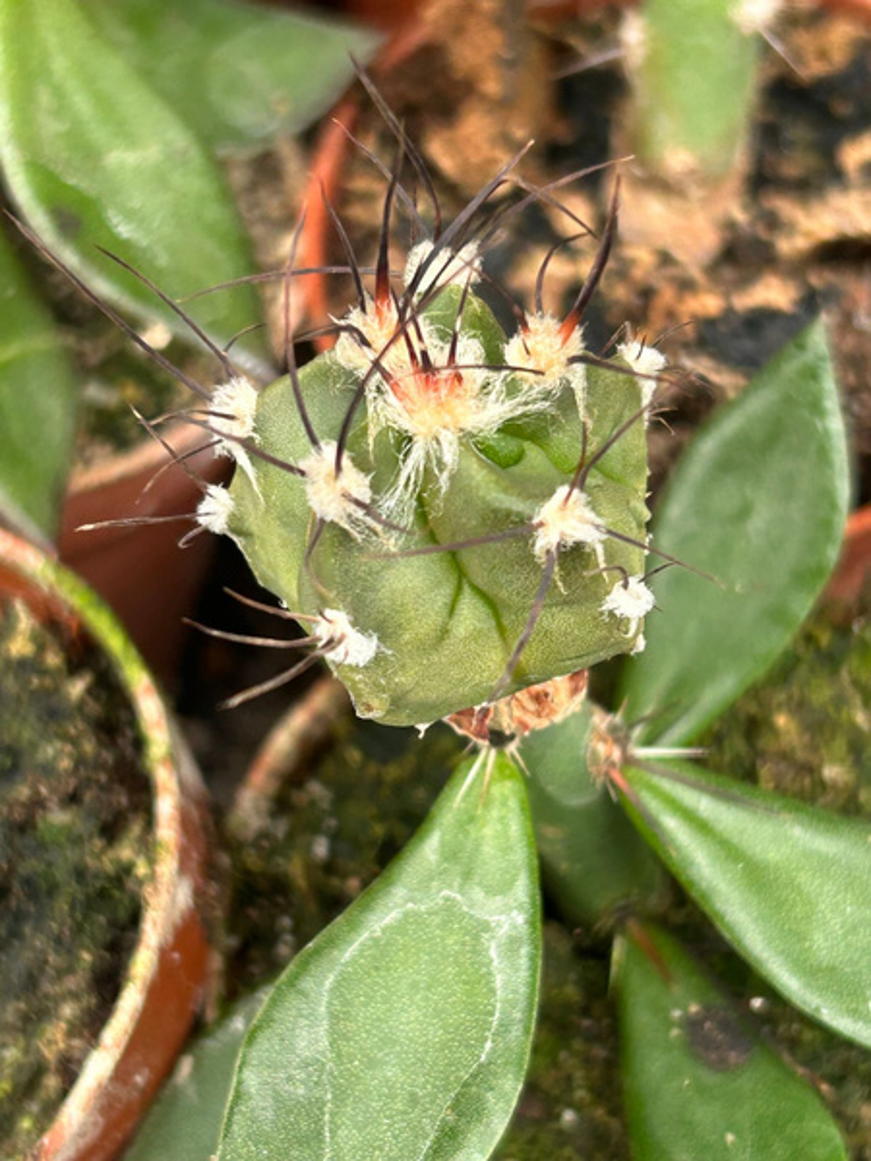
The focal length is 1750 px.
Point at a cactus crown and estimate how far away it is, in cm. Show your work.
Position in the image: (448, 480)
Edge pixels: (419, 161), (459, 707)
Apparent size = √((459 − 419)² + (707 − 161)²) = 547 px
Actual size ≈ 3.4 cm
Distance = focal length × actual size / apparent size = 1750 × 3.4 / 547 = 10.9 cm
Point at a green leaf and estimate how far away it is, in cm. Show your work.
Position in the image: (742, 540)
Edge pixels: (664, 742), (823, 331)
Apparent size = √((823 − 664)² + (742 − 331)²) = 441 px
Actual size ≈ 3.6 cm
Distance = focal length × actual size / apparent size = 1750 × 3.6 / 441 = 14.3 cm
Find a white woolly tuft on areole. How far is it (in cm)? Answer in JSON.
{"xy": [235, 418], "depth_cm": 11.3}
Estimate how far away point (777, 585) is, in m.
0.143
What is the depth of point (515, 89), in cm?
16.6
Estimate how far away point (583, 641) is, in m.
0.112
